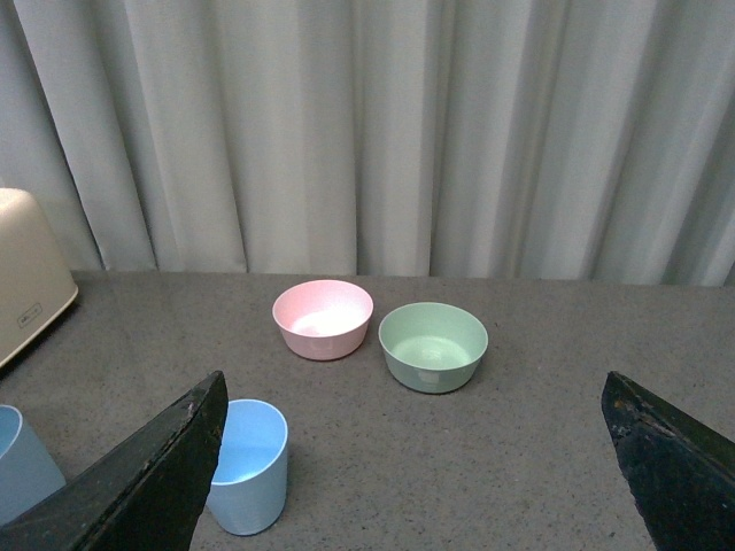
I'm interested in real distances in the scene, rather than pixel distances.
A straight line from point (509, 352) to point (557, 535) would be 0.224 m long.
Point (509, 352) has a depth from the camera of 0.546 m.
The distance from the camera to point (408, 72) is 0.561 m.
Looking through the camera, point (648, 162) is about 0.639 m away.
